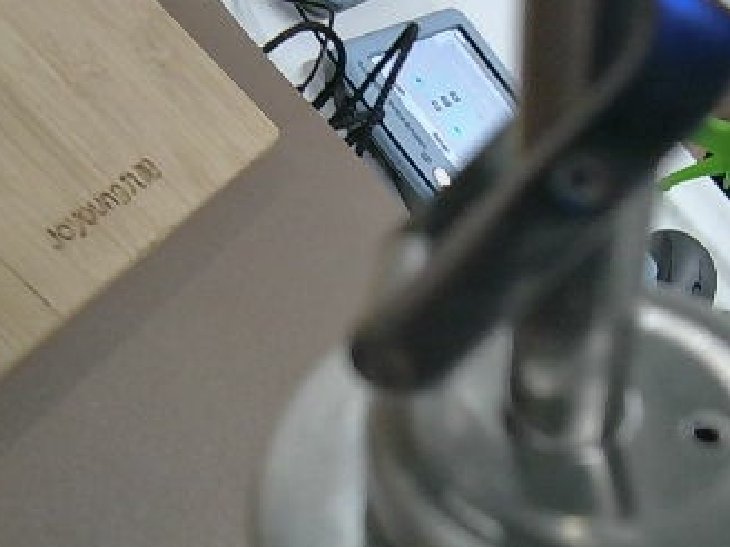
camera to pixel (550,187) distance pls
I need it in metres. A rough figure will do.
0.10 m from the camera.
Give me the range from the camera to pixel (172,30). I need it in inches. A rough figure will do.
Around 19 in.
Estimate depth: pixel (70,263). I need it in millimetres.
About 384 mm from the camera.
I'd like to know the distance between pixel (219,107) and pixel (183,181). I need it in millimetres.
Roughly 56 mm.
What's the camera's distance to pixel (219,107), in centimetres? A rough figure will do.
It's roughly 48 cm from the lens.
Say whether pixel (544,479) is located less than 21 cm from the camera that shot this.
Yes
